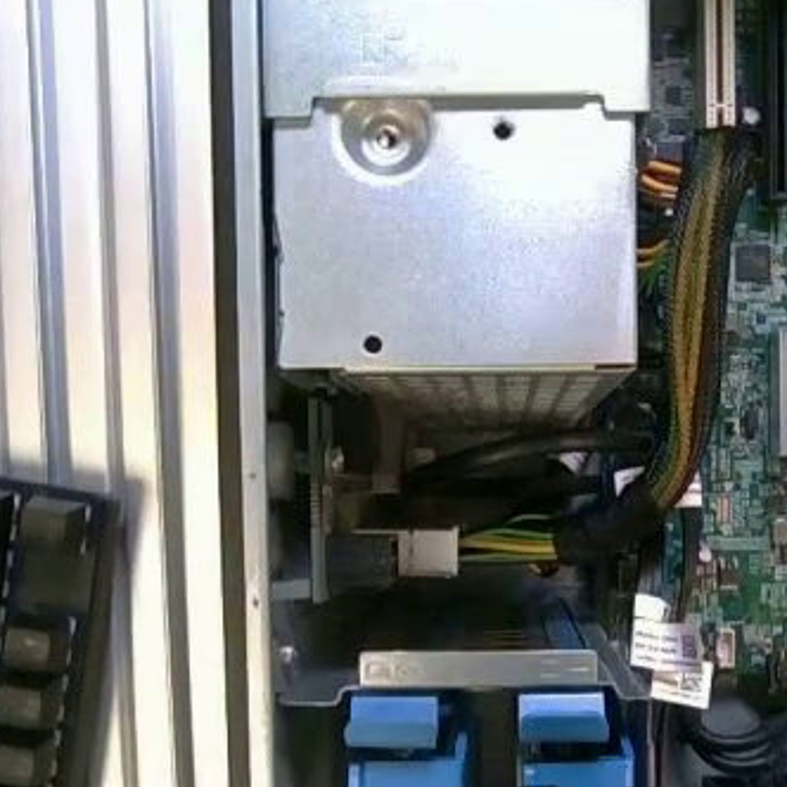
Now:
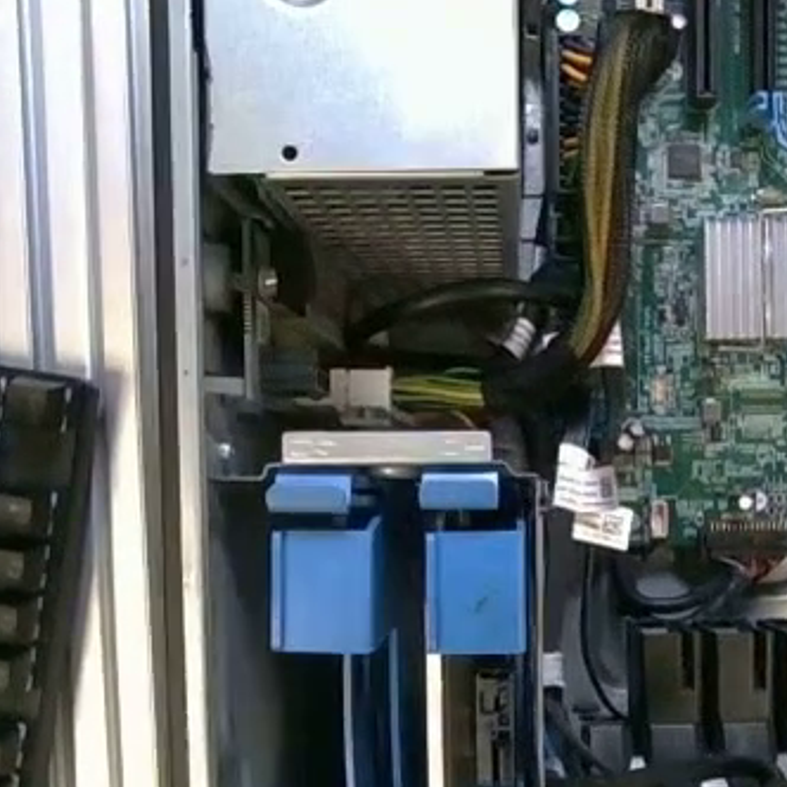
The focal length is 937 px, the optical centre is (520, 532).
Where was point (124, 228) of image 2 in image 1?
[145, 326]
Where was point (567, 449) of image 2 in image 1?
[644, 600]
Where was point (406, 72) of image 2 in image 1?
[507, 251]
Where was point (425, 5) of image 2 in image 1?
[529, 176]
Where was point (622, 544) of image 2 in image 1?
[701, 700]
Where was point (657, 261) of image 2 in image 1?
[725, 371]
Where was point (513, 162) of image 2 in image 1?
[624, 354]
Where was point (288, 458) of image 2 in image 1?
[365, 680]
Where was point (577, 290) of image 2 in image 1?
[659, 434]
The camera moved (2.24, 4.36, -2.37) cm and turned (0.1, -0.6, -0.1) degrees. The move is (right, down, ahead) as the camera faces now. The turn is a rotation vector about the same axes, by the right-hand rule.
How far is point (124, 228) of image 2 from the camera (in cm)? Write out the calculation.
Same point in image 1: (145, 326)
Lens distortion: small
Without the rotation = (145, 326) rotated by (-0.1, 0.6, 0.1) degrees = (157, 328)
Disparity in y = 328 - 228 = 100 px
Pixels from centre = 328 - 532 = -204 px
Depth = (focal length * move down - pixels from centre * move ahead) / disparity = (937 * 4.36 - (-204) * (-2.37)) / 100 = (4085.32 - 483.48) / 100 = 3601.84 / 100 = 36.0 cm
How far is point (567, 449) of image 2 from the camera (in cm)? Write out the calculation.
Same point in image 1: (644, 600)
Lens distortion: small
Without the rotation = (644, 600) rotated by (-0.1, 0.6, 0.1) degrees = (654, 602)
Disparity in y = 602 - 449 = 153 px
Pixels from centre = 602 - 532 = 70 px
Depth = (focal length * move down - pixels from centre * move ahead) / disparity = (937 * 4.36 - 70 * (-2.37)) / 153 = (4085.32 - (-165.9)) / 153 = 4251.22 / 153 = 27.8 cm
